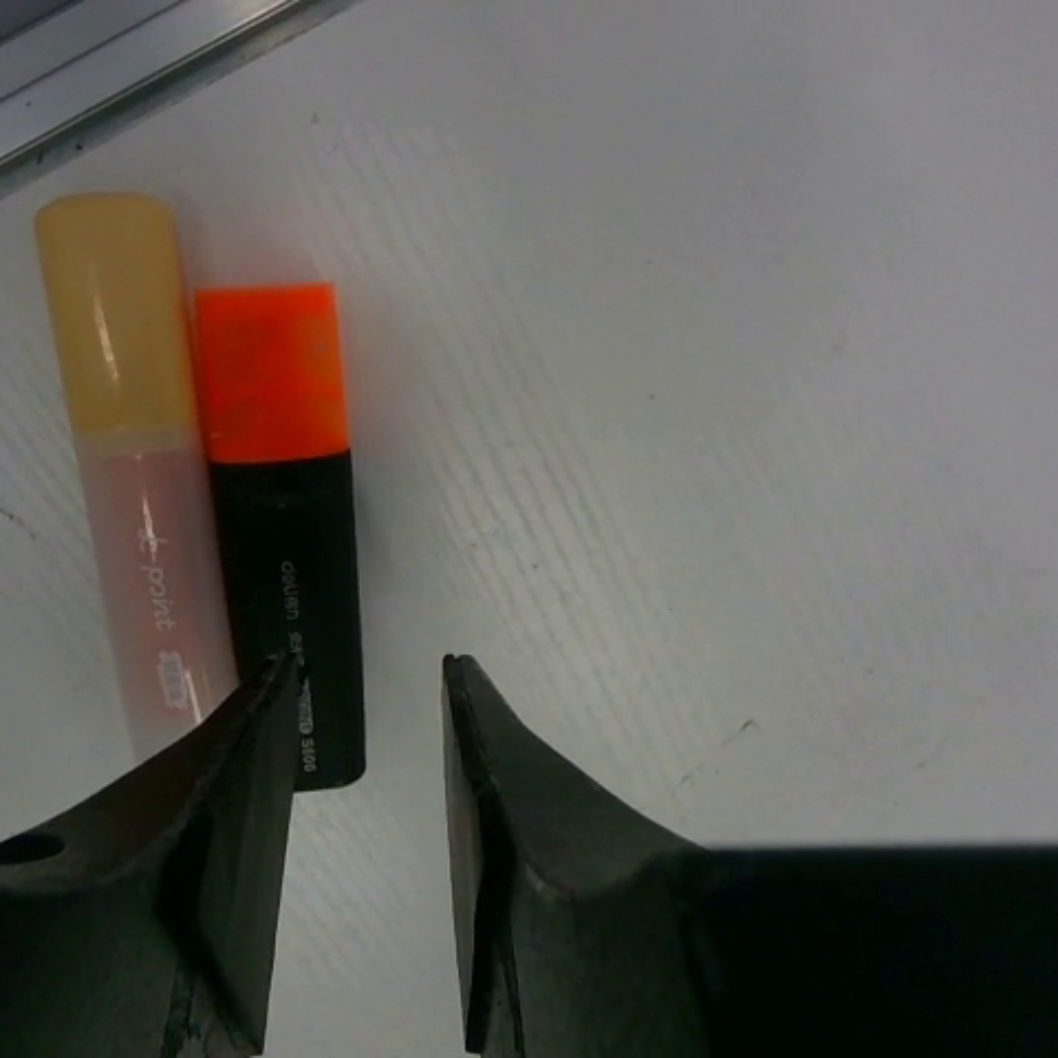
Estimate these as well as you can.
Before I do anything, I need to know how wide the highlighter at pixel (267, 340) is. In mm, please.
26

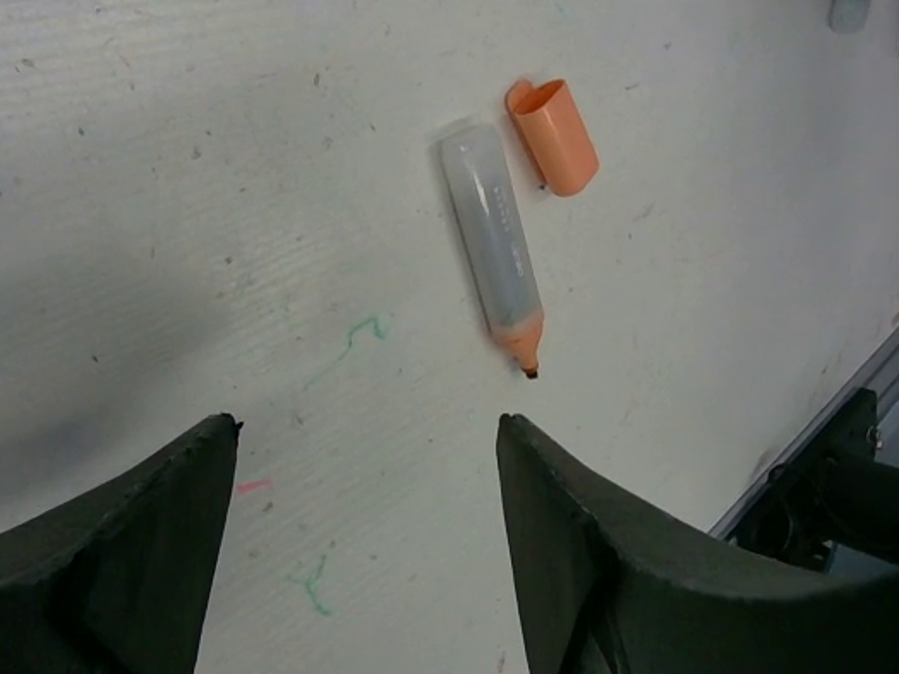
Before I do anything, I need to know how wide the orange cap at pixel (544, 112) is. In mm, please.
23

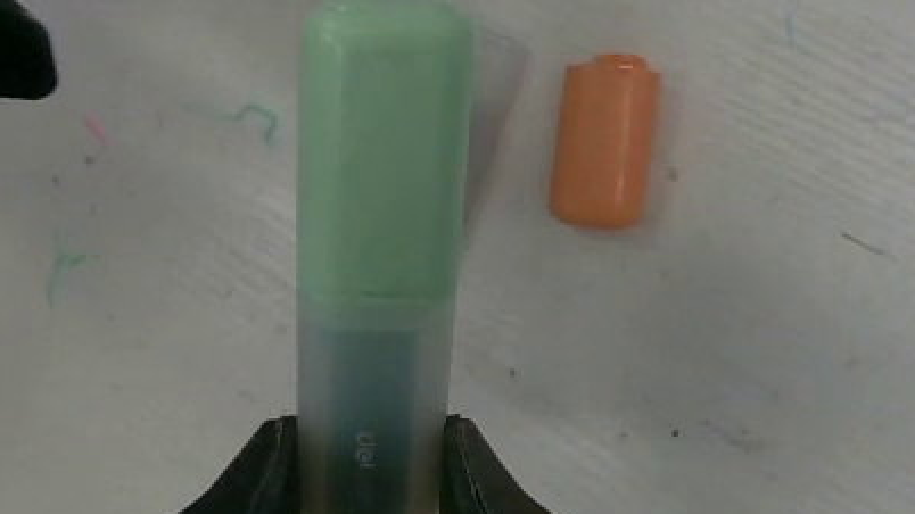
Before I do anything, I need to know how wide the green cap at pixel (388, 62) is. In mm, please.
23

